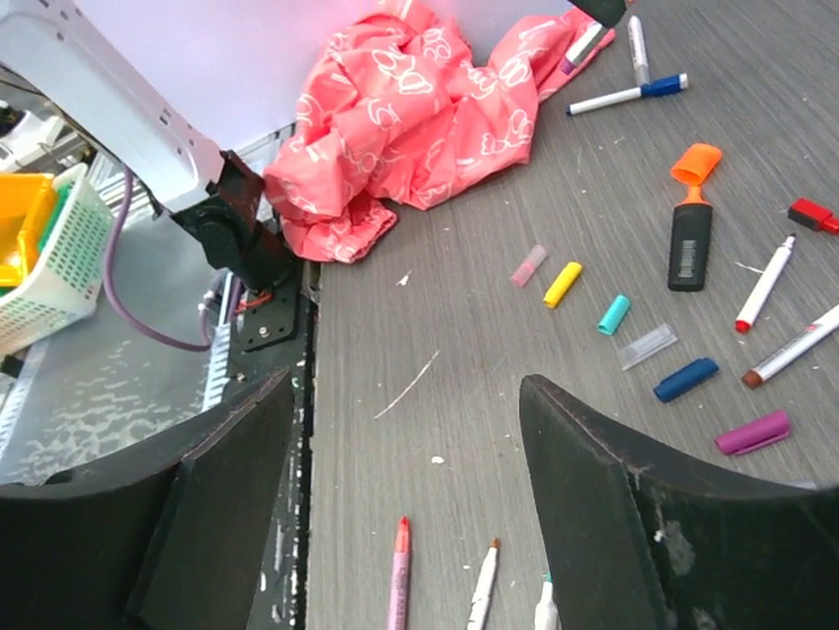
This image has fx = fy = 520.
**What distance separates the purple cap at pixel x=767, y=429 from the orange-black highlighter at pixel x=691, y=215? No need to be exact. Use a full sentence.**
distance from the purple cap at pixel x=767, y=429 to the orange-black highlighter at pixel x=691, y=215 is roughly 17 cm

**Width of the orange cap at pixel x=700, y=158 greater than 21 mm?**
Yep.

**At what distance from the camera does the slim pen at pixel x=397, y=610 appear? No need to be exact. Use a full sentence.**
In camera coordinates, the slim pen at pixel x=397, y=610 has a depth of 34 cm.

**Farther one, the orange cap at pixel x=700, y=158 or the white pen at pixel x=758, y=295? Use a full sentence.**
Between the white pen at pixel x=758, y=295 and the orange cap at pixel x=700, y=158, the one that lies farther from the camera is the orange cap.

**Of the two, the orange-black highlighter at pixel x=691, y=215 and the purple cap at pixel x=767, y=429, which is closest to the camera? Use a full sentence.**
In this photo, of the orange-black highlighter at pixel x=691, y=215 and the purple cap at pixel x=767, y=429, the one closer to the camera is the purple cap.

